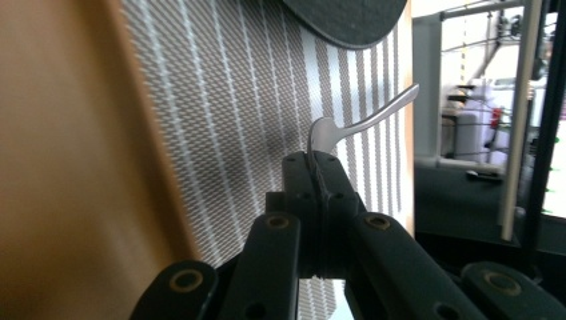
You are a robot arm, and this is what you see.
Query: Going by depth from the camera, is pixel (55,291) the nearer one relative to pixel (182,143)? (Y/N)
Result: Y
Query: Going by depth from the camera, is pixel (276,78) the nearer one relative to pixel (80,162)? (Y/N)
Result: N
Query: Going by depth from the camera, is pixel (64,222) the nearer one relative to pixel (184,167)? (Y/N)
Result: Y
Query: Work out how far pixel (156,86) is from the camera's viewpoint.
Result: The camera sees pixel (156,86) at a depth of 3.3 inches.
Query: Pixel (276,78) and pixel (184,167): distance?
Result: The vector from pixel (276,78) to pixel (184,167) has a length of 2.2 inches.
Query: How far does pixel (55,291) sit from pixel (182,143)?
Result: Measured point to point, pixel (182,143) and pixel (55,291) are 2.0 inches apart.
